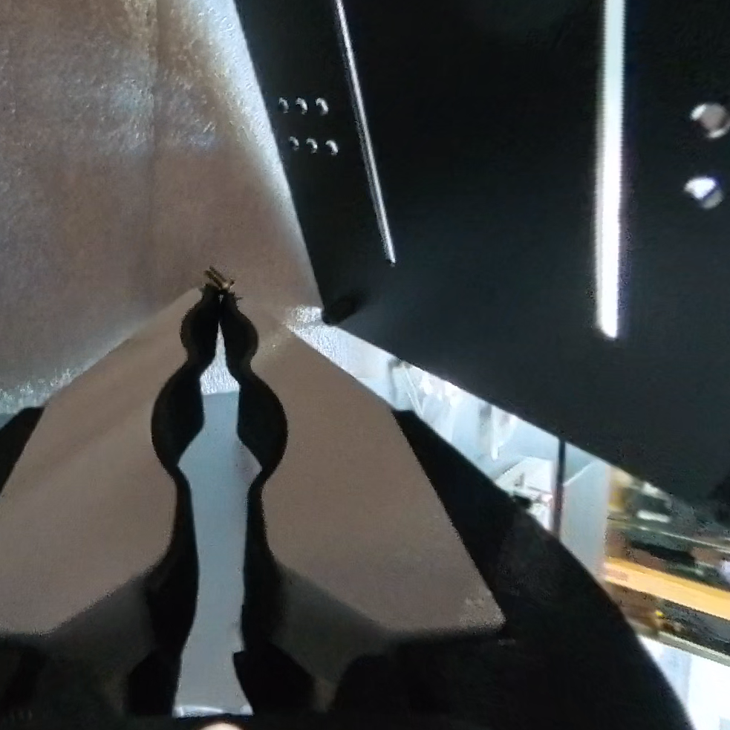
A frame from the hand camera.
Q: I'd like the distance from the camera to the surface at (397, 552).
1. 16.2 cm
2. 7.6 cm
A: 2
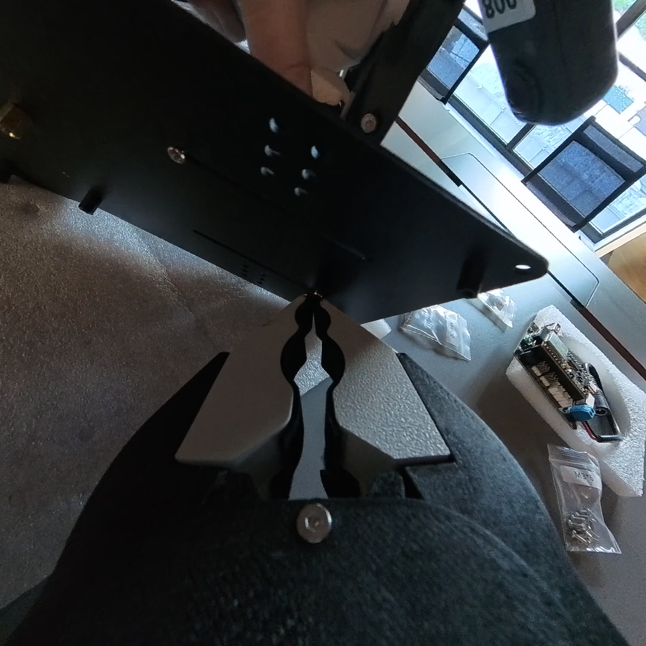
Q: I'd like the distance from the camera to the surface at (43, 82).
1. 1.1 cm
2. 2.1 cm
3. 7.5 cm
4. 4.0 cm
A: 3
